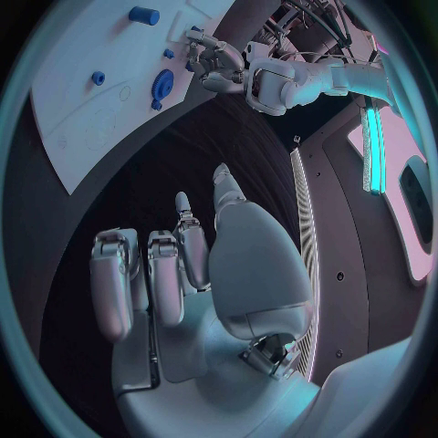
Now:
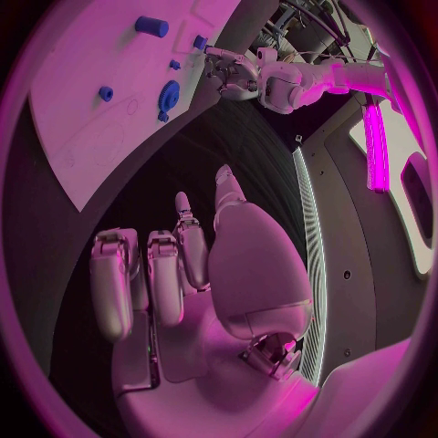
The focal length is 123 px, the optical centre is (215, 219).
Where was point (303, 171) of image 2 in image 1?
[300, 172]
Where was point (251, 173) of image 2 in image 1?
[247, 170]
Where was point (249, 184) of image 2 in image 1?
[245, 181]
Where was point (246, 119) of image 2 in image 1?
[245, 117]
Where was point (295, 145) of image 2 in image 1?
[293, 146]
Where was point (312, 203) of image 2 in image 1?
[308, 203]
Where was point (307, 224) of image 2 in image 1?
[302, 225]
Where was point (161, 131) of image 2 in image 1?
[154, 120]
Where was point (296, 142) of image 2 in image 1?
[294, 143]
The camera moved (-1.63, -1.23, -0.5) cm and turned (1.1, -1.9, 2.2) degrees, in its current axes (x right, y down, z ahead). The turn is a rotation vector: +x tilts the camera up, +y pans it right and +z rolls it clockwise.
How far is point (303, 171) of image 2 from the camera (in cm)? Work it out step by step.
Match in image 1: (300, 172)
Lens distortion: too large to triangulate
Depth by eye ≈ 203.5 cm
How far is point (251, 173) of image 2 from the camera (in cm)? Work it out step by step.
Match in image 1: (247, 170)
Lens distortion: too large to triangulate
Depth by eye ≈ 116.6 cm
